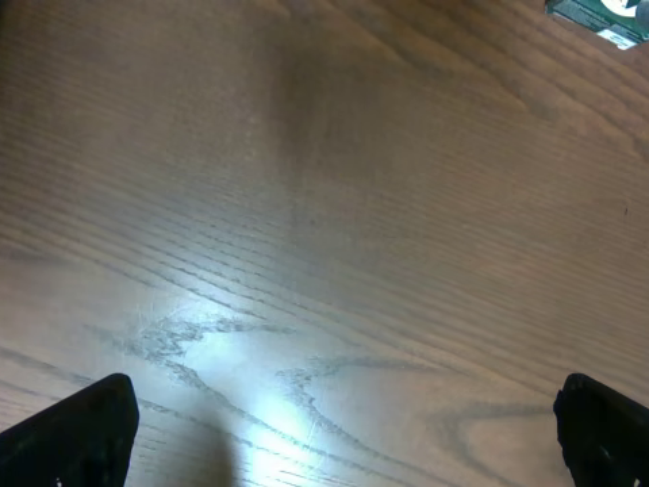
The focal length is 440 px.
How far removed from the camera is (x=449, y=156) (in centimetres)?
28.0

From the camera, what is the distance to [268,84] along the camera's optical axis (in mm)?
262

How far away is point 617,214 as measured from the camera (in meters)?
0.300

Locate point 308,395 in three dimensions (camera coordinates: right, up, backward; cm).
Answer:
(-1.0, -10.1, -29.2)

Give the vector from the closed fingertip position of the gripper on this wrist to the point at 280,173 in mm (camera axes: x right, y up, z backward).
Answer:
(-29, 76, -175)

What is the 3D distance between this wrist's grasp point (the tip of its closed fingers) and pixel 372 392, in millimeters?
215

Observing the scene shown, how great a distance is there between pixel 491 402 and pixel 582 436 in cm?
24.7

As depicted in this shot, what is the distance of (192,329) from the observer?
27.6 centimetres

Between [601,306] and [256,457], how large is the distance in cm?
26.5

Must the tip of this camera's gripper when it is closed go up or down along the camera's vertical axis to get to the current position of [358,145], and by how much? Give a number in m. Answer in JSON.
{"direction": "up", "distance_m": 0.095}

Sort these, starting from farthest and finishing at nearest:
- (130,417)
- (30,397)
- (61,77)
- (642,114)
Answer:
(642,114)
(30,397)
(61,77)
(130,417)

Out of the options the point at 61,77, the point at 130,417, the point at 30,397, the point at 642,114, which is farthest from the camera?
the point at 642,114

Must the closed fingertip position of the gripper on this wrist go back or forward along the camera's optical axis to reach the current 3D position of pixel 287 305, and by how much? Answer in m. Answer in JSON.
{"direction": "forward", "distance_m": 0.186}

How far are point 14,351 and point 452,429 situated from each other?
0.941 ft

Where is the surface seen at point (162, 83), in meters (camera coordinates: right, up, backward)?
(-0.093, 0.092, -0.255)

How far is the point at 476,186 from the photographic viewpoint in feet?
0.935

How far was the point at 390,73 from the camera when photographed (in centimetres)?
26.9

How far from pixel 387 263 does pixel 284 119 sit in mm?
111

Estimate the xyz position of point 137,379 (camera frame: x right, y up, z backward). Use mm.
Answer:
(-116, -85, -277)

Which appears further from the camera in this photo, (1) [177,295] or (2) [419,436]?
(2) [419,436]

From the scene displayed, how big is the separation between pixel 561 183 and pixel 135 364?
0.302 metres

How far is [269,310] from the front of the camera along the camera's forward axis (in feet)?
0.920

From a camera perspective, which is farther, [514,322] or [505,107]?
[514,322]

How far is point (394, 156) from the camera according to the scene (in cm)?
27.6

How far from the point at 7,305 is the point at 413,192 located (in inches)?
9.95

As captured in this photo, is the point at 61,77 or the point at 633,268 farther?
the point at 633,268

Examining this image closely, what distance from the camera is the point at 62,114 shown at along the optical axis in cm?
25.2
